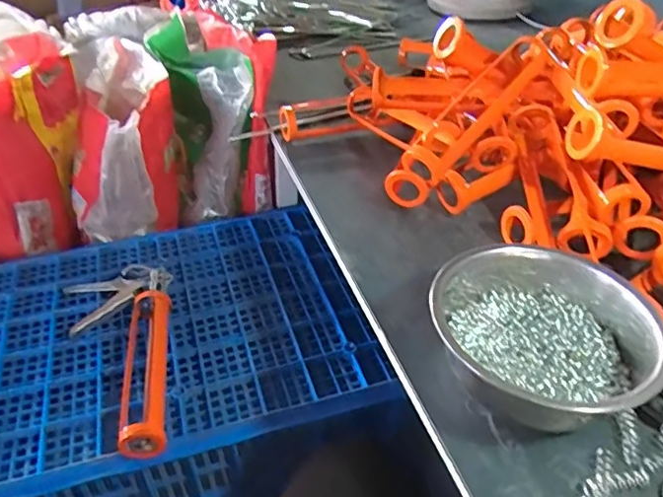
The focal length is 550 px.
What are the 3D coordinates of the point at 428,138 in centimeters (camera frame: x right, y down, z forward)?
(11.6, -13.2, 66.8)

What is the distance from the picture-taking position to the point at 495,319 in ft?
1.762

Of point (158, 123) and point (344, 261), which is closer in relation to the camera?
point (344, 261)

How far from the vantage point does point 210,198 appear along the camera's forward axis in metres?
1.084

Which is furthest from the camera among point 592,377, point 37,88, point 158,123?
point 37,88

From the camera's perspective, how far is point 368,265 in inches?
24.86

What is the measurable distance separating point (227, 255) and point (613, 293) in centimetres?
63.4

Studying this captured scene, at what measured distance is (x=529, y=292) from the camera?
56.1 centimetres

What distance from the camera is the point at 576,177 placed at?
2.031ft

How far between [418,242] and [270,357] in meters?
0.270

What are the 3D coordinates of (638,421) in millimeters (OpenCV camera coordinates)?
(255, 144, 473)

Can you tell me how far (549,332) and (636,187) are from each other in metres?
0.196

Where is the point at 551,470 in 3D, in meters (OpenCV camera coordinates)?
(0.170, 0.173, 0.440)

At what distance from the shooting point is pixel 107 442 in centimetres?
66.7

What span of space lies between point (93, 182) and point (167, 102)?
0.704 ft

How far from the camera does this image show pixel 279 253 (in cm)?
95.8

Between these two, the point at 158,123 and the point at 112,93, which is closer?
the point at 158,123

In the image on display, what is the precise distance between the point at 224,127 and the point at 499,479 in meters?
0.758

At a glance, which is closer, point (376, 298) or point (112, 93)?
point (376, 298)

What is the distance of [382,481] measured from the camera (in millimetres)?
653

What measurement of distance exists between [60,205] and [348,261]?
75.1cm

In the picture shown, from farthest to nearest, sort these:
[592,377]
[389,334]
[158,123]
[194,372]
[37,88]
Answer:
[37,88], [158,123], [194,372], [389,334], [592,377]

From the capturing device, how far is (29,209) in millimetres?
991
